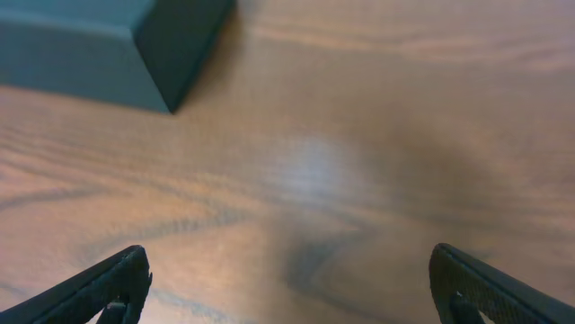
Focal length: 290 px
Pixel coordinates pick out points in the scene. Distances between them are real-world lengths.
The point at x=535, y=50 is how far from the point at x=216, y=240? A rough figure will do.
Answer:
342 millimeters
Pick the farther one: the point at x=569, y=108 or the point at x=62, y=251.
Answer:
the point at x=569, y=108
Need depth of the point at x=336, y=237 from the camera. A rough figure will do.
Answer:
193 millimeters
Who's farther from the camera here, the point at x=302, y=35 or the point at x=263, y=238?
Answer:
the point at x=302, y=35
